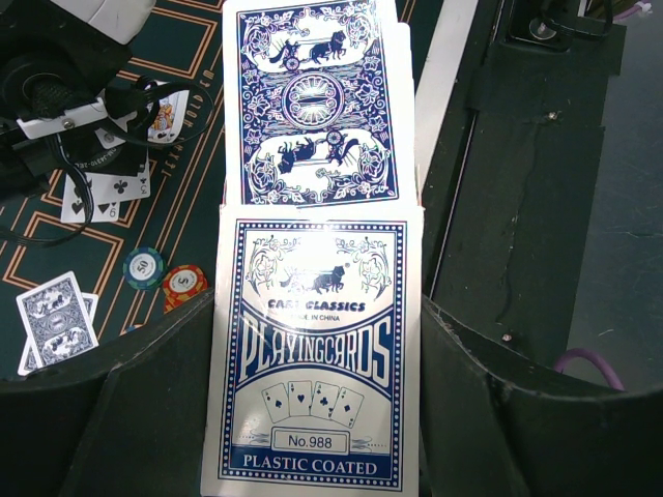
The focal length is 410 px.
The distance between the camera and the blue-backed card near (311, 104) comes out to 14.3 cm.
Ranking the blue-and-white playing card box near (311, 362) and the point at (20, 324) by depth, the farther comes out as the point at (20, 324).
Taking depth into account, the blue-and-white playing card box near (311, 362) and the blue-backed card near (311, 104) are 8.8 cm apart.
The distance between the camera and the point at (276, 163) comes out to 14.0 cm.
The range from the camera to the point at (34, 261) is 42.2 cm.
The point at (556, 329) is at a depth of 38.9 cm.
